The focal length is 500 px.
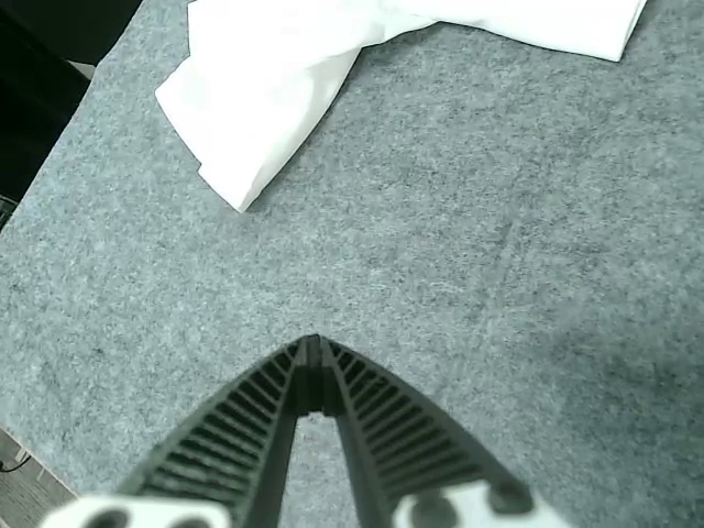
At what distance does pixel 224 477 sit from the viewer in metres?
0.086

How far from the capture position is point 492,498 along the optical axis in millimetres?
79

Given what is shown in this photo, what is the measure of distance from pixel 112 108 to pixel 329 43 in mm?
210

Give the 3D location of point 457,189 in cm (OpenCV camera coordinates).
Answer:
(6.1, -4.3, 28.1)

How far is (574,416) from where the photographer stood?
224mm

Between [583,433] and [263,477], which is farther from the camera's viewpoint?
[583,433]

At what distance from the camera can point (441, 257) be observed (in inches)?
10.67

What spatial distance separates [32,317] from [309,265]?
219 mm

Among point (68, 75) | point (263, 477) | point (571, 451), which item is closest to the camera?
point (263, 477)

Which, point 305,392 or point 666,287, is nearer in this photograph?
point 305,392

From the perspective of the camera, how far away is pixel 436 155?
0.293 m

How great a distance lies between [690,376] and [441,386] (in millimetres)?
107

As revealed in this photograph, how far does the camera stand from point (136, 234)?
0.354 metres

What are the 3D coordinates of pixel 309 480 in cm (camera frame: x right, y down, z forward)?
(-2.1, 11.0, 25.6)

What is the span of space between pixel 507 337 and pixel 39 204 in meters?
0.374

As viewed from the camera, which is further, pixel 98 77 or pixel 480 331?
pixel 98 77

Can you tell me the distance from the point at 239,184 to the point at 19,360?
20.7 cm

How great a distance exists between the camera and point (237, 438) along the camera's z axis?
0.096 m

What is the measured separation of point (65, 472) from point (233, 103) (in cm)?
25.4

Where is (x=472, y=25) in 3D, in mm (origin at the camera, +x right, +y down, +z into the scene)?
(76, -148, 310)

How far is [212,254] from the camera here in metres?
0.326

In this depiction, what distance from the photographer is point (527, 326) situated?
24.4 cm

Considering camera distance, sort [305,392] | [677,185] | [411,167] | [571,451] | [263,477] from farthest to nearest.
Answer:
[411,167], [677,185], [571,451], [305,392], [263,477]
